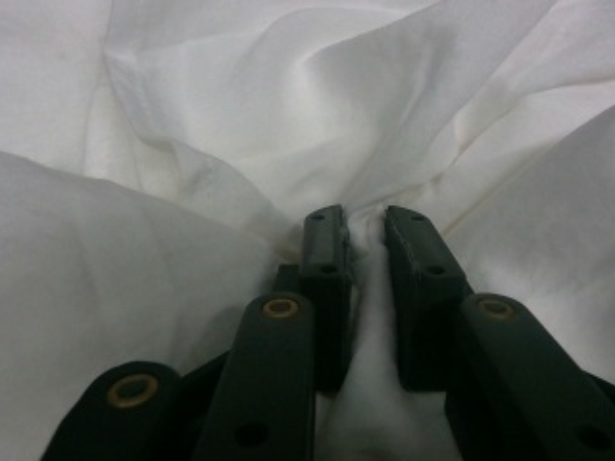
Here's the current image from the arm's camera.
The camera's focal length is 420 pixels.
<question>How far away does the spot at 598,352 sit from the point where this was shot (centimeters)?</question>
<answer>10.3 cm.</answer>
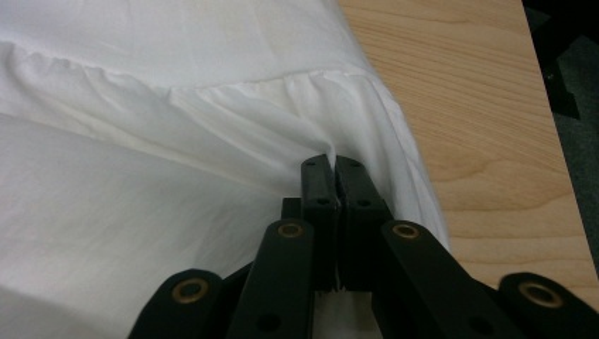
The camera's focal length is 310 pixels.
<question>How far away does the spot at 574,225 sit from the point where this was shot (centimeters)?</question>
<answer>12.9 cm.</answer>
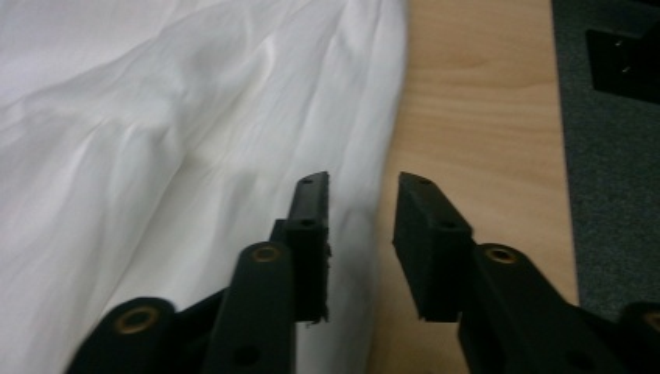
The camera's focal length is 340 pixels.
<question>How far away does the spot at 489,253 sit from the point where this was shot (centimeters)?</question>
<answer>7.0 cm.</answer>
